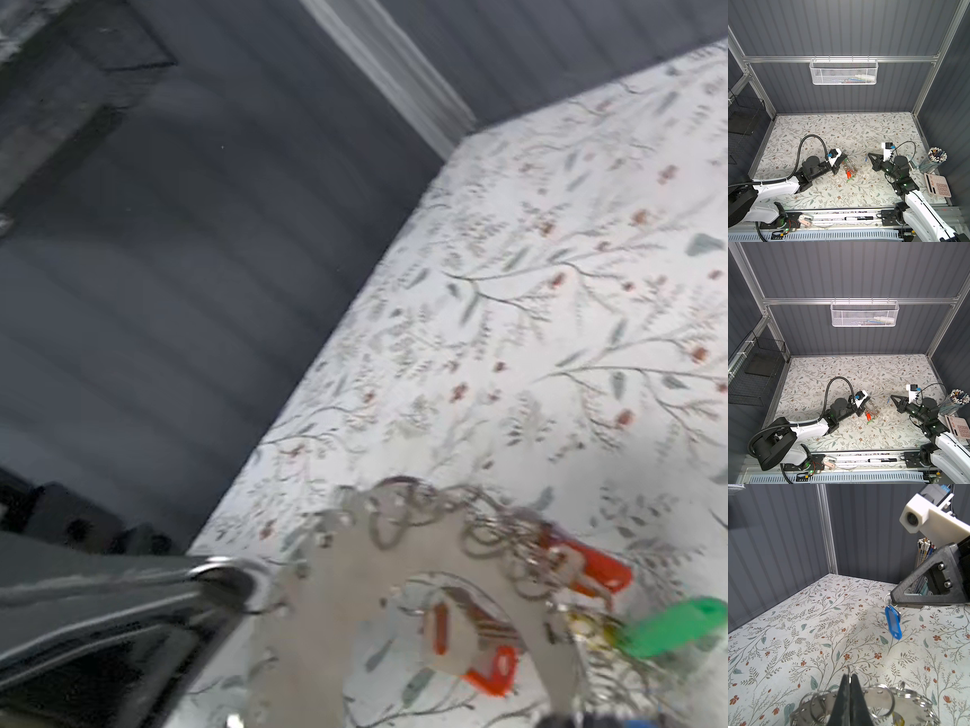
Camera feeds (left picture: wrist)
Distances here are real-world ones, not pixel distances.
| point-to-point distance point (481,53)–point (311,196) | 24.3 cm. |
| lens-to-point (474,318) distance | 60.8 cm. |
| distance camera to point (481,53) | 83.6 cm. |
| point (304,707) → point (133,567) length | 5.3 cm. |
| more distant of point (324,390) / point (304,707) | Point (324,390). |
| point (713,272) ↔ point (324,390) distance | 42.7 cm. |
| farthest of point (133,567) and point (311,196) | Point (311,196). |
